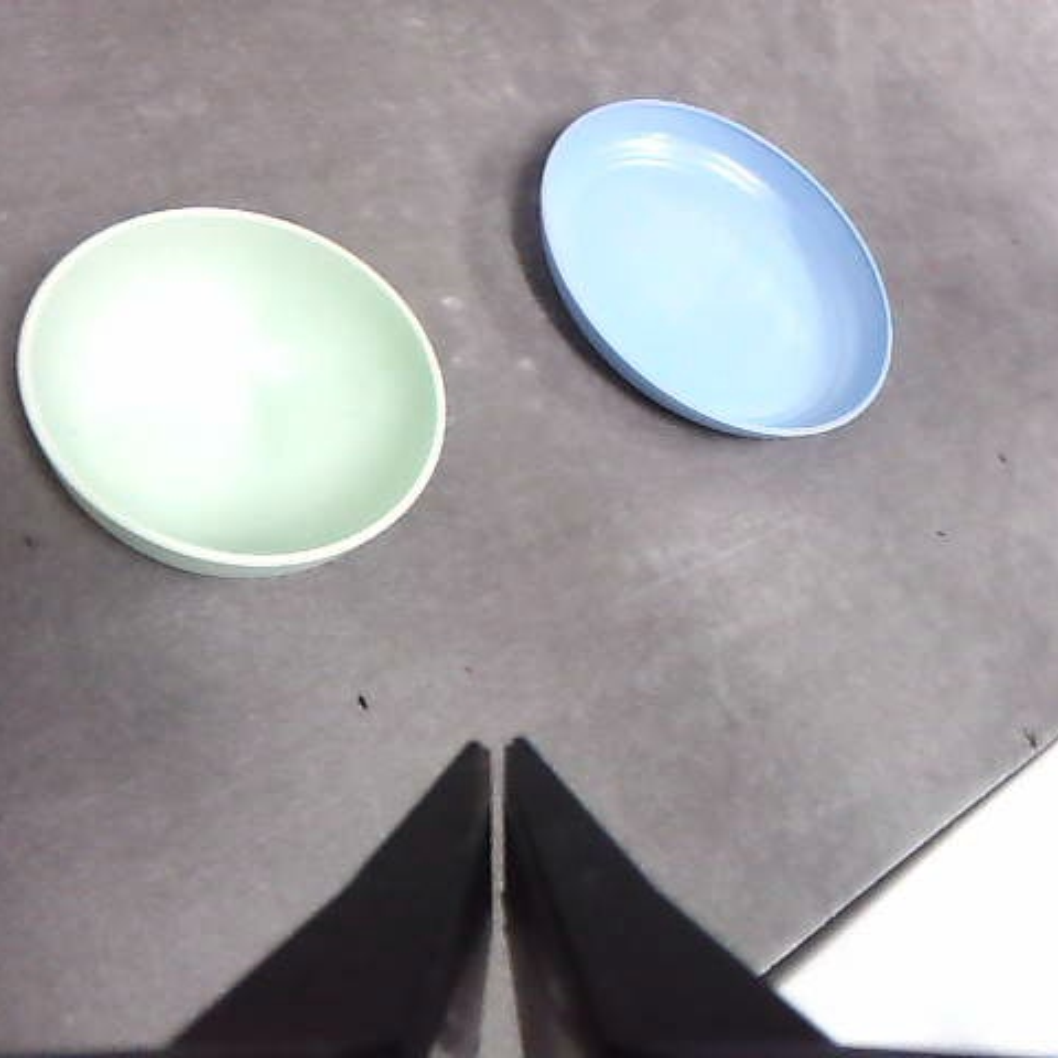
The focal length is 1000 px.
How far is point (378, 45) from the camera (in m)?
0.501
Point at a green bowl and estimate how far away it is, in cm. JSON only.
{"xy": [230, 386], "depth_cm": 38.4}
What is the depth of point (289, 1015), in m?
0.070
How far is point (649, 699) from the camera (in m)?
0.402
